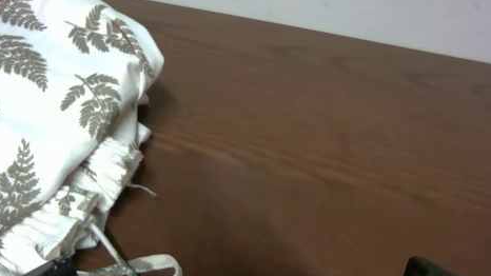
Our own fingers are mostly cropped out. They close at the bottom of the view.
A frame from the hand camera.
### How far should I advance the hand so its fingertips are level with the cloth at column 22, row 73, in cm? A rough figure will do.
17 cm

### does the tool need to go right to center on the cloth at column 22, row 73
no

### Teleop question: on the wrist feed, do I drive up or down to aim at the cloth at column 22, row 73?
up

